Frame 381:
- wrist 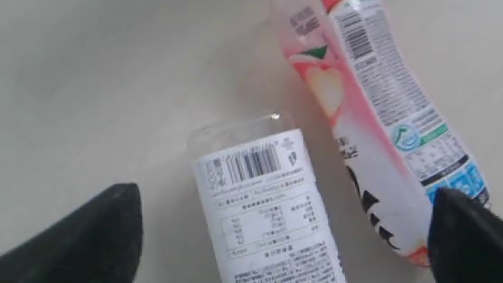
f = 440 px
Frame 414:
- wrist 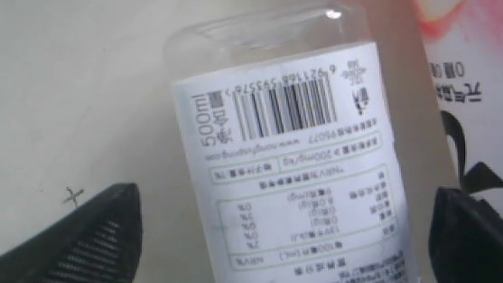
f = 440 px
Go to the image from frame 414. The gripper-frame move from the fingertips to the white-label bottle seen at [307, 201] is 0.4 cm right, 0.6 cm up and 0.1 cm back.
